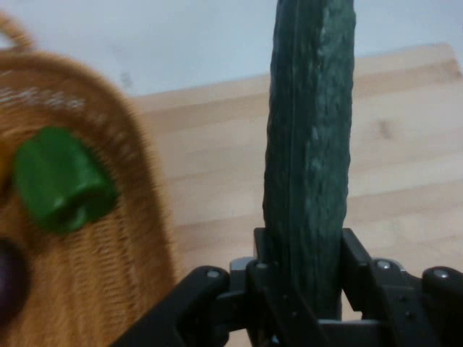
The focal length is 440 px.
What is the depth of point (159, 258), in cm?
35.5
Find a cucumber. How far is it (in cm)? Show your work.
Location: (307, 157)
Opposite edges: (265, 155), (349, 160)
Size in pixels = √((349 − 265)² + (160 − 155)²) = 84 px
Real size ≈ 3.1 cm
Depth = focal length × real size / size in pixels = 440 × 3.1 / 84 = 16.2 cm
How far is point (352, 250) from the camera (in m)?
0.15
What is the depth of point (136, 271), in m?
0.38
